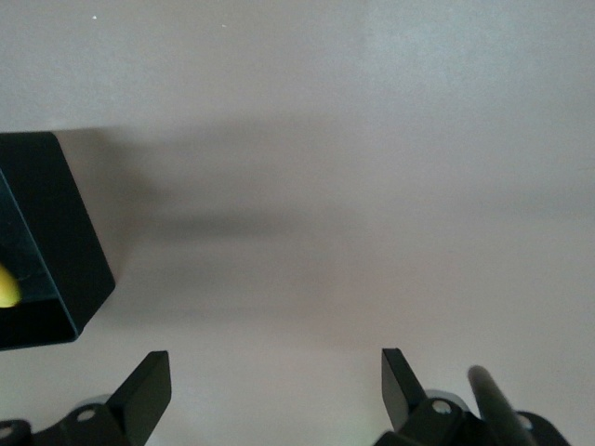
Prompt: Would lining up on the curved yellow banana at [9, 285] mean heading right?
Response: Nope

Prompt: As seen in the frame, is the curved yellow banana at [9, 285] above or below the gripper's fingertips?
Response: Above

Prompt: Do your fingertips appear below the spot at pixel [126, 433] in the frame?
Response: Nope

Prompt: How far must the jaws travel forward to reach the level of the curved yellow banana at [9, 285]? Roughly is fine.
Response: Approximately 28 centimeters

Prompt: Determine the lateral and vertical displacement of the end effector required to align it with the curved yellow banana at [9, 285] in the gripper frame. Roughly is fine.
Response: Left 35 centimeters, then down 5 centimeters

